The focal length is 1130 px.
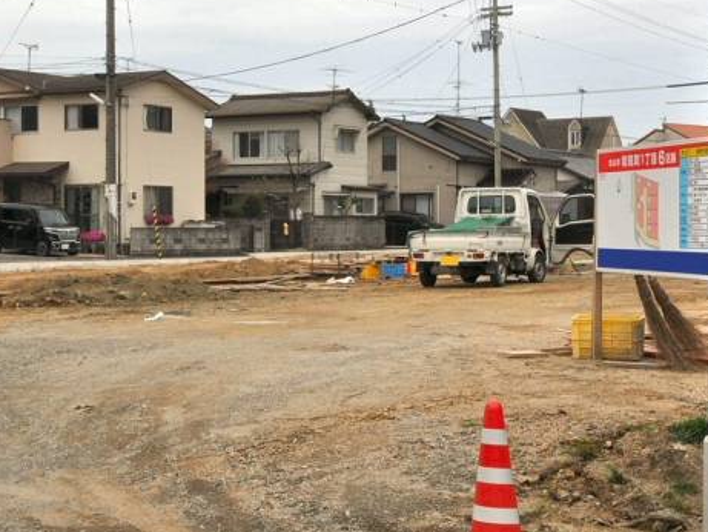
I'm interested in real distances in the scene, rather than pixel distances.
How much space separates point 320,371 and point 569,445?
14.6 feet

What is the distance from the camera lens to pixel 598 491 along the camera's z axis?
706 centimetres

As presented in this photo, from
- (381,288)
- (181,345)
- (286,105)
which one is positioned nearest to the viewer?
(181,345)

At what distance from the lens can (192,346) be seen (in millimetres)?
14212

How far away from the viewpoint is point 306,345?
567 inches

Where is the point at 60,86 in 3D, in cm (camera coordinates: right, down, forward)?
(-1219, -744, 4590)

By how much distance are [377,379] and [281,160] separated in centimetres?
4526

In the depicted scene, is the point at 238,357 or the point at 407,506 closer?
the point at 407,506

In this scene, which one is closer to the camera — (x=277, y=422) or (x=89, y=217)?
(x=277, y=422)

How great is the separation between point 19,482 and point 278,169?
4757 cm

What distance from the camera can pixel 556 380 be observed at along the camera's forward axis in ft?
34.9

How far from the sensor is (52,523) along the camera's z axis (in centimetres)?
718

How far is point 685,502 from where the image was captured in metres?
6.77

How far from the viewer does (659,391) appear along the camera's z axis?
32.2 feet

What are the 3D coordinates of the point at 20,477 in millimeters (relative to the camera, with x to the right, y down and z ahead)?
(-2552, 1621, 8494)

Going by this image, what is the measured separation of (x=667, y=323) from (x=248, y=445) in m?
4.91

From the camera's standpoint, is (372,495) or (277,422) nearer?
(372,495)

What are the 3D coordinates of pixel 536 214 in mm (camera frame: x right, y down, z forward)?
(4534, -1288, 28494)

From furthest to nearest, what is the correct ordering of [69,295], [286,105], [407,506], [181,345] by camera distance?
[286,105], [69,295], [181,345], [407,506]

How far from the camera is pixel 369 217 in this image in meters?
53.4

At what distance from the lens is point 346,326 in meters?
17.0

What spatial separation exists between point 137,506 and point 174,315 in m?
11.8

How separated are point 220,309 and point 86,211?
26848mm
